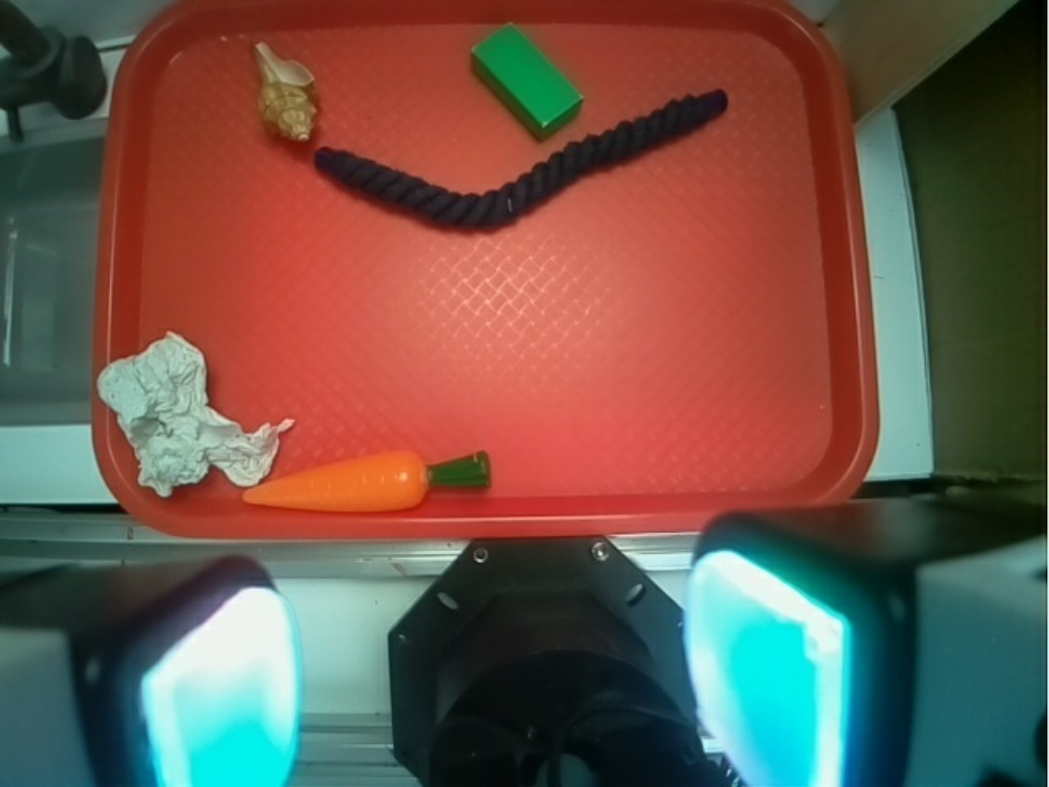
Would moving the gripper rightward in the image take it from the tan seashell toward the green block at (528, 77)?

yes

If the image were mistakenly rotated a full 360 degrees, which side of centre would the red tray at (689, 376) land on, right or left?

right

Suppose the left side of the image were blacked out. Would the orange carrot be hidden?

yes

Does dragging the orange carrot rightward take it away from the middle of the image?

no

